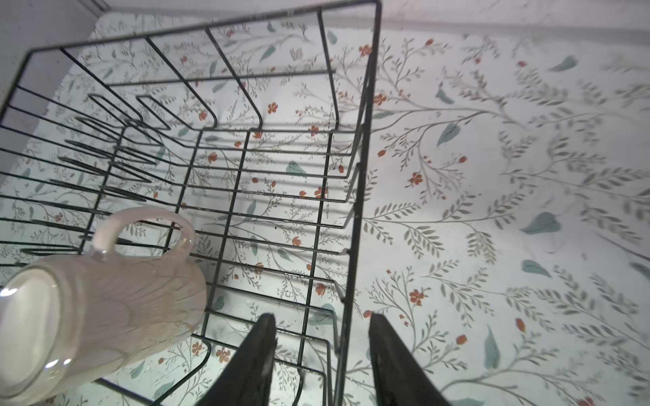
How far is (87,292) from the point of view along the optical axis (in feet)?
0.490

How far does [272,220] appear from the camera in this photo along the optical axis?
275 millimetres

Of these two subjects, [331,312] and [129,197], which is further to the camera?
[129,197]

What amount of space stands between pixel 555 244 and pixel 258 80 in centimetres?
39.3

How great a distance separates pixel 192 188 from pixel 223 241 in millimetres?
108

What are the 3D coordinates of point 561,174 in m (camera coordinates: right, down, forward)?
(0.230, -0.021, 0.218)

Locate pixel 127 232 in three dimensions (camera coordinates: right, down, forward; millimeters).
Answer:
(-283, 48, 328)

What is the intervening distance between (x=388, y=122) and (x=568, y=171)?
0.177 m

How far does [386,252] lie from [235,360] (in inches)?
7.67

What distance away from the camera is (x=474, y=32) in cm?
27.6

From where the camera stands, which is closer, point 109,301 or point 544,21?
point 109,301

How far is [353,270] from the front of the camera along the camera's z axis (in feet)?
0.422

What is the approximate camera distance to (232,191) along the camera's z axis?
29.3 cm

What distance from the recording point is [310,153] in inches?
11.31

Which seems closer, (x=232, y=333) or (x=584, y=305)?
(x=584, y=305)

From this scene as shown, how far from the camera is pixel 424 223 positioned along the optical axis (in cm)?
23.6

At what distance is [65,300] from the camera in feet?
0.465

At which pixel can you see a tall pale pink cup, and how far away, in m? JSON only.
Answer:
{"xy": [106, 302], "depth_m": 0.156}
